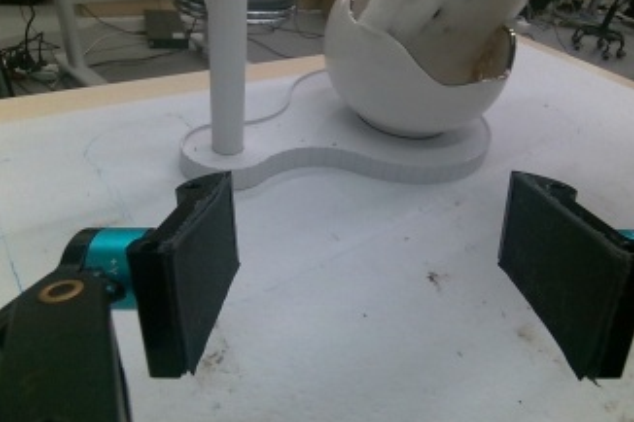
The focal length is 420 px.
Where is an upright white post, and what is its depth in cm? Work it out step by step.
Pixel: (226, 59)
Edge pixels: (211, 59), (244, 59)
Span in pixels = 244 - 211 = 33 px
Physical span: about 1.8 cm
Distance = focal length * physical span / span in pixels = 420 * 1.8 / 33 = 22.9 cm
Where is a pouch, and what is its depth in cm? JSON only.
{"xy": [446, 12], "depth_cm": 27.0}
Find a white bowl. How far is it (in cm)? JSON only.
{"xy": [407, 80], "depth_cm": 26.2}
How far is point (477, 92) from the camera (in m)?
0.272
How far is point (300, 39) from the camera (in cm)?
232.1
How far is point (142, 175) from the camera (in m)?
0.255
